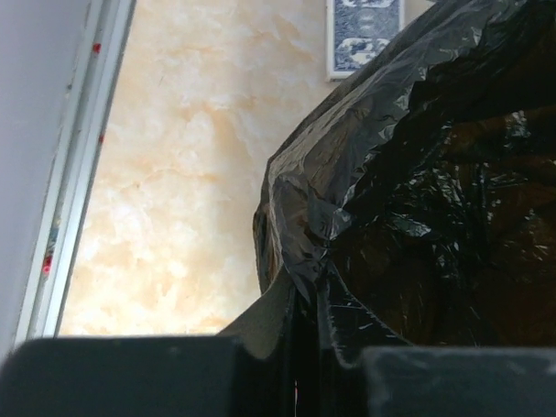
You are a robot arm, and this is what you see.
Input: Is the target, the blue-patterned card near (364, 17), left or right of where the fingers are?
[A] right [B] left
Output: [A]
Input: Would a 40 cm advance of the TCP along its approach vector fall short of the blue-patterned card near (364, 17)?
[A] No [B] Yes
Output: [A]
